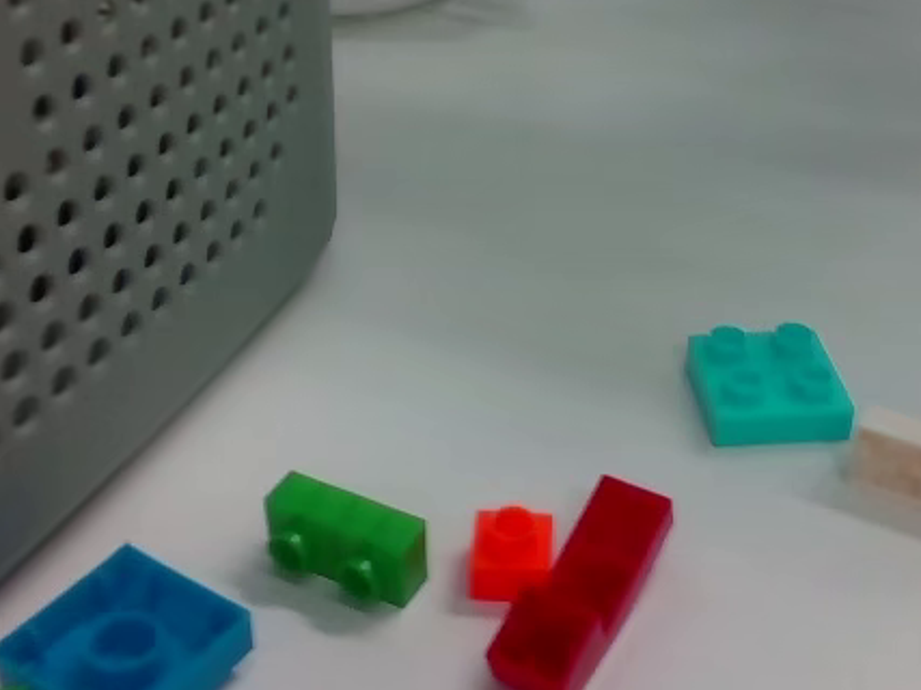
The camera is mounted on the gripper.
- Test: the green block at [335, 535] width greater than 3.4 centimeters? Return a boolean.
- false
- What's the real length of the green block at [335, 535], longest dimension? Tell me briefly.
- Somewhere around 3 centimeters.
